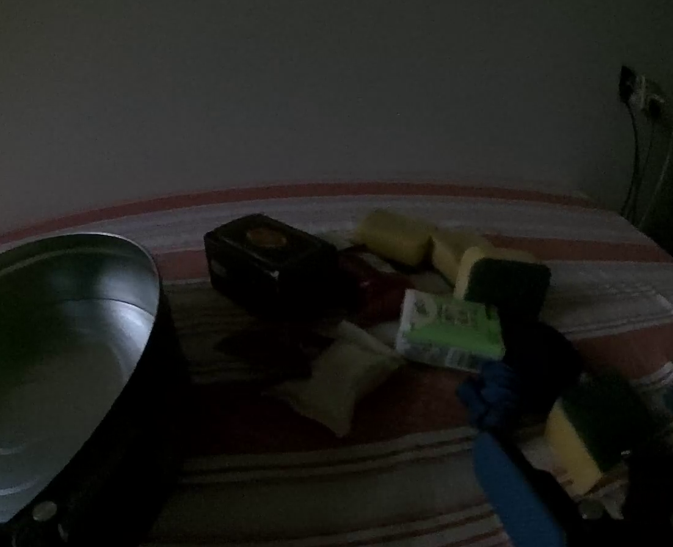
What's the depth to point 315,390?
Point 315,390 is at a depth of 19.8 centimeters.

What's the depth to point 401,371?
Point 401,371 is at a depth of 23.1 centimeters.

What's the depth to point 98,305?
Point 98,305 is at a depth of 24.6 centimeters.

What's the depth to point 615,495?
Point 615,495 is at a depth of 14.5 centimeters.

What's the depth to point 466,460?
Point 466,460 is at a depth of 17.6 centimeters.

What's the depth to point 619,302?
Point 619,302 is at a depth of 31.4 centimeters.

